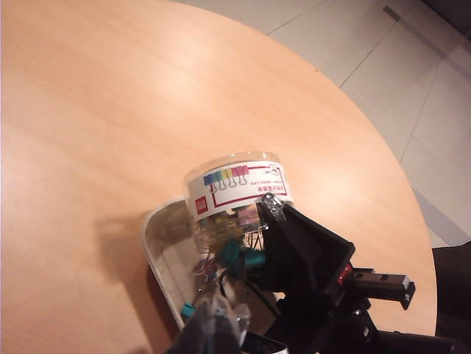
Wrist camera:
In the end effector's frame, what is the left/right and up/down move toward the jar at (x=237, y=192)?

0.004 meters right; 0.066 meters down

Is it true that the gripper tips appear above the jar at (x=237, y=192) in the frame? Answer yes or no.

no

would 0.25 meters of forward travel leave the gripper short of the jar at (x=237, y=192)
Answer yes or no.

no

